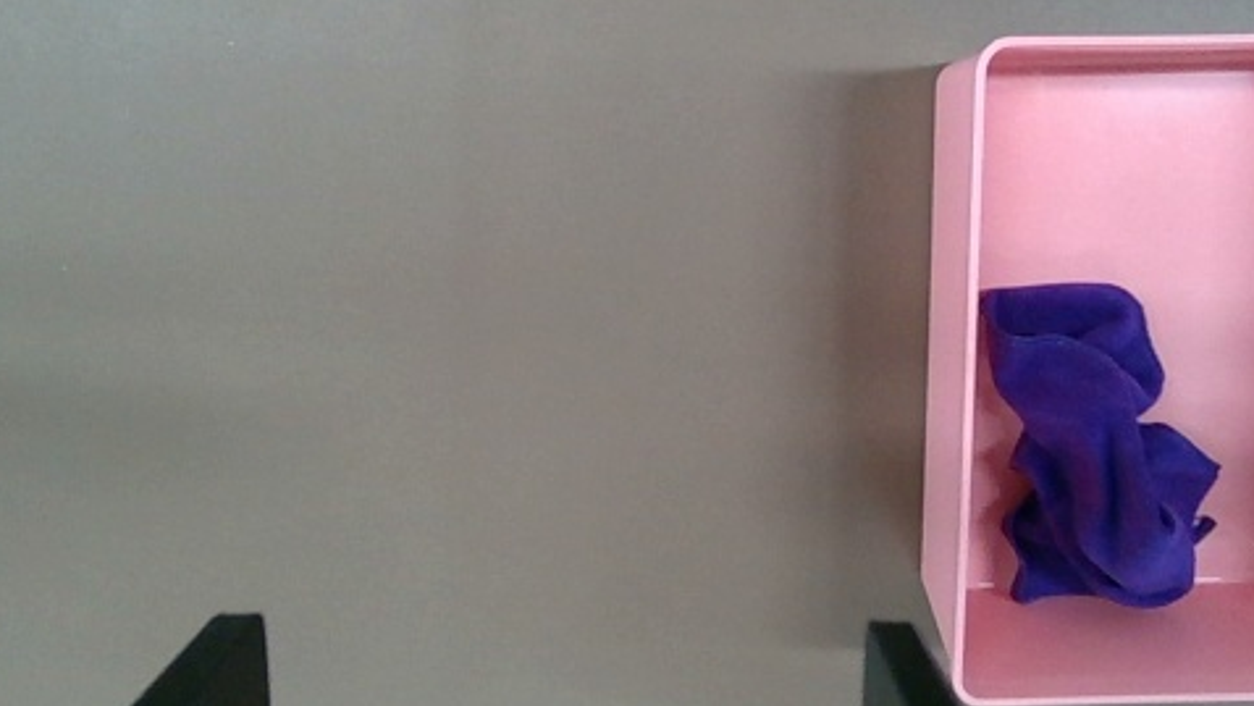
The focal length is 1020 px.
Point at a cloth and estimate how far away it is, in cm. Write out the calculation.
Location: (1100, 478)
Opposite edges: (1089, 285), (1121, 601)
Apparent size = √((1121 - 1089)² + (601 - 285)²) = 318 px
Actual size ≈ 16.9 cm
Depth = focal length × actual size / apparent size = 1020 × 16.9 / 318 = 54.2 cm
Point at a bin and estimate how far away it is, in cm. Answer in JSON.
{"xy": [953, 431], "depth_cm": 50.3}
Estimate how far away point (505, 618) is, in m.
0.596
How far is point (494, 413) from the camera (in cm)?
57.3
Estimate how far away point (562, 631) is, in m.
0.598
